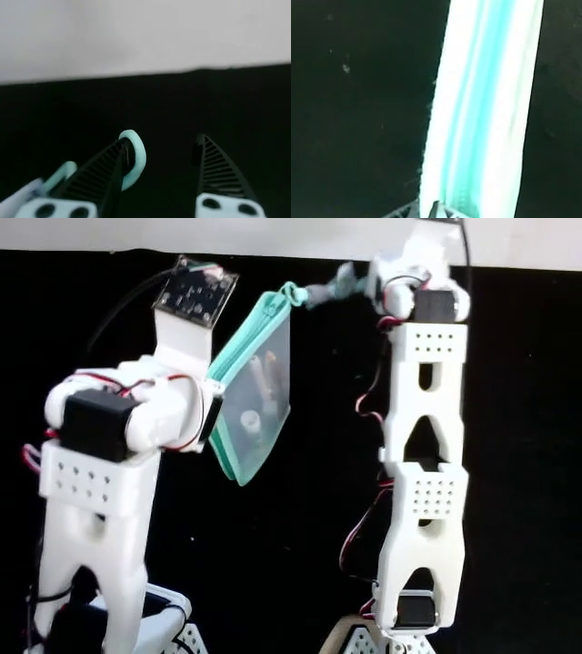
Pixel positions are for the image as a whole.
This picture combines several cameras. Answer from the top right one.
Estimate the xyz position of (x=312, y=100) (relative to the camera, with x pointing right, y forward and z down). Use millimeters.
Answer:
(-79, 283, -5)

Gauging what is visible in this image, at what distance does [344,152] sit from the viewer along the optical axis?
10.98 inches

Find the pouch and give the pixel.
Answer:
[489,64]

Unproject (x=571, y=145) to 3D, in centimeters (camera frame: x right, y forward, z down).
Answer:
(8.6, 27.2, 2.3)

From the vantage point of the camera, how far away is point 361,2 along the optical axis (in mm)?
287

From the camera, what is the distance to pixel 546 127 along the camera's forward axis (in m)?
0.275

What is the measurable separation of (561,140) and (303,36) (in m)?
0.176

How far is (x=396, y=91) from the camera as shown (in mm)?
280

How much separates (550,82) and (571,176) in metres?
0.061

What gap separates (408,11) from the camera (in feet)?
0.933

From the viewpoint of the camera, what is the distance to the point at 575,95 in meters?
0.276

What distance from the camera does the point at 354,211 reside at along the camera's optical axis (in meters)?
0.274

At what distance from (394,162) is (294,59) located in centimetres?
9.1

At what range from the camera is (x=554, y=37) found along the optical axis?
0.281 meters

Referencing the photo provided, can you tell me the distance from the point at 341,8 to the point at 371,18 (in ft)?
0.066
